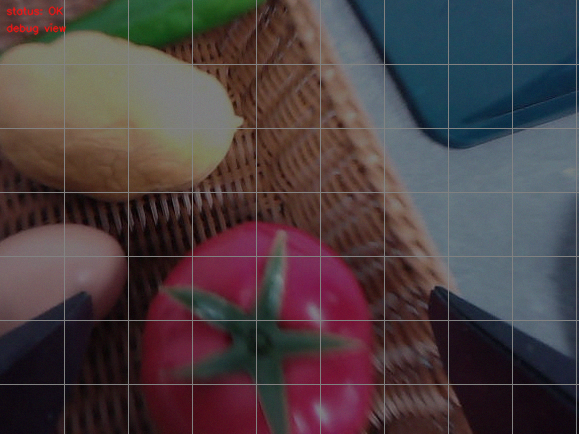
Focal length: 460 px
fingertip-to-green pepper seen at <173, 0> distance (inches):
5.9
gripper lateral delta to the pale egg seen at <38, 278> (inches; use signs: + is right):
-3.1
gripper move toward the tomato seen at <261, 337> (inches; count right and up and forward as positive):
(-0.1, -0.6, +0.2)
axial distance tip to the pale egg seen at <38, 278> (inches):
1.4
